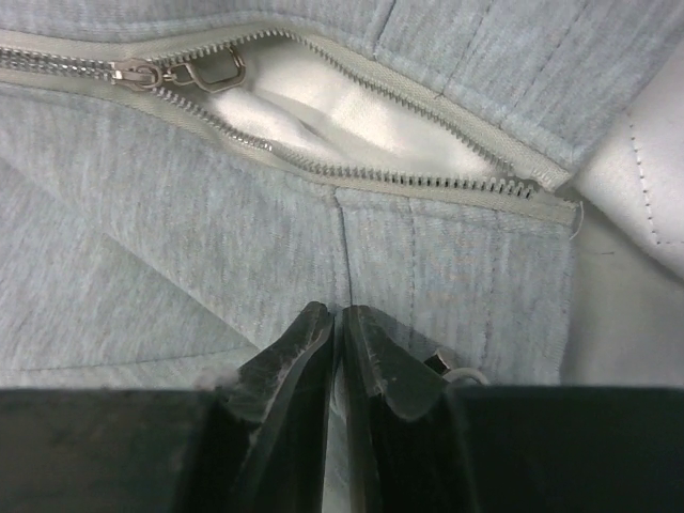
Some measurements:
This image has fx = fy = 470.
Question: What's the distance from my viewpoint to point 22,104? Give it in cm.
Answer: 16.2 cm

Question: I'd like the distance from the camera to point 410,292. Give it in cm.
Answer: 14.6 cm

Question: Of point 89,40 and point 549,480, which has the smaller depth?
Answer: point 549,480

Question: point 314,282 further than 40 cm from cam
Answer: no

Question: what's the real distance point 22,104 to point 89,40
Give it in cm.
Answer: 3.7 cm

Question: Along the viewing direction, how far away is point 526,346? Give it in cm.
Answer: 13.9 cm

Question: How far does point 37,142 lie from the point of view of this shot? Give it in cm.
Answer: 16.6 cm

